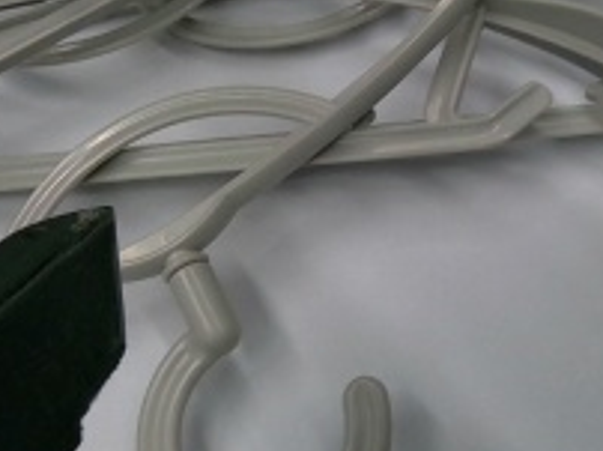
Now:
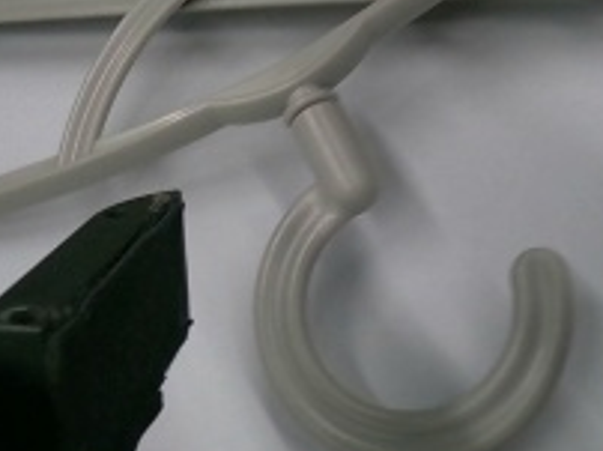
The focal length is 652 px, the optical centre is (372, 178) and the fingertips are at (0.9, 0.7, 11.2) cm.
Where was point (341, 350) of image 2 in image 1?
out of view
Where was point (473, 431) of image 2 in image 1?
out of view
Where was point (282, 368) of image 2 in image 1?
out of view
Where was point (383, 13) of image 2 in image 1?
[246, 185]
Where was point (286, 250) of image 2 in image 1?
[163, 388]
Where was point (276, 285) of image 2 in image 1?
[155, 418]
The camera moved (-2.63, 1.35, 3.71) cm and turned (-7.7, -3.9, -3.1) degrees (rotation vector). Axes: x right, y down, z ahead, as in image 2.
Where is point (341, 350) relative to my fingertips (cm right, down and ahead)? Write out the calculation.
Match in image 1: out of view, so can't triangulate
Depth by eye ≈ 14.6 cm
Right of the camera = (x - centre x) × depth / focal length = (341 - 372) × 14.6 / 652 = -0.7 cm
Down from the camera = (y - centre y) × depth / focal length = (350 - 178) × 14.6 / 652 = 3.9 cm
Offset = (right, down, depth) - fingertips = (-0.7, 3.9, 14.6) - (0.9, 0.7, 11.2) = (-1.6, 3.2, 3.4) cm
Between the fingers? no
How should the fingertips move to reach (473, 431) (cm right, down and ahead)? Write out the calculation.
Match in image 1: out of view, so can't triangulate
Depth by eye ≈ 12.5 cm
Right of the camera = (x - centre x) × depth / focal length = (473 - 372) × 12.5 / 652 = 1.9 cm
Down from the camera = (y - centre y) × depth / focal length = (431 - 178) × 12.5 / 652 = 4.9 cm
Offset = (right, down, depth) - fingertips = (1.9, 4.9, 12.5) - (0.9, 0.7, 11.2) = (1.0, 4.2, 1.3) cm
Between the fingers? no
